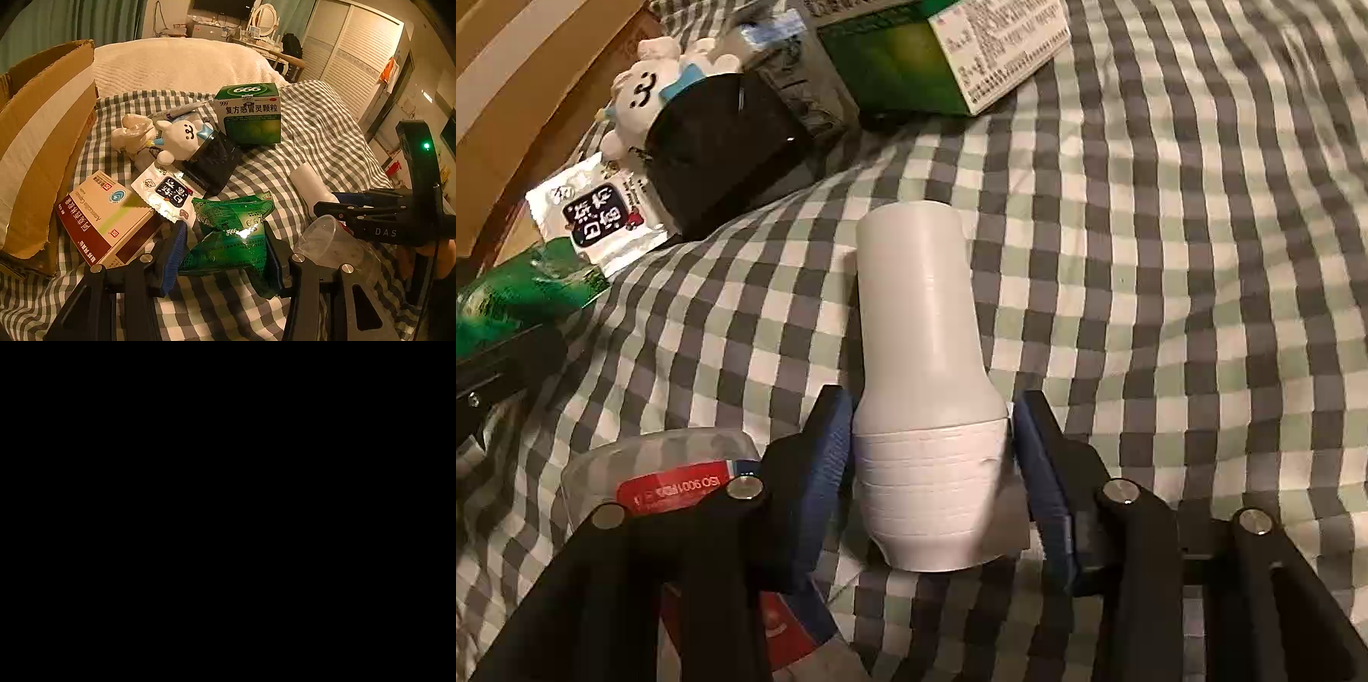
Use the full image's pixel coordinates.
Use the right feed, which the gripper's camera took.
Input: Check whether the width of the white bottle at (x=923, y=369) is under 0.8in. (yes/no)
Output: no
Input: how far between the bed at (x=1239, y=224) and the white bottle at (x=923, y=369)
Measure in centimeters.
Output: roughly 12.0cm
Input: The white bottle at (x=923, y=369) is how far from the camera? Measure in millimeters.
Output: roughly 113mm
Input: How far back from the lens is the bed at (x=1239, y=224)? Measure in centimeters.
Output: roughly 14.0cm
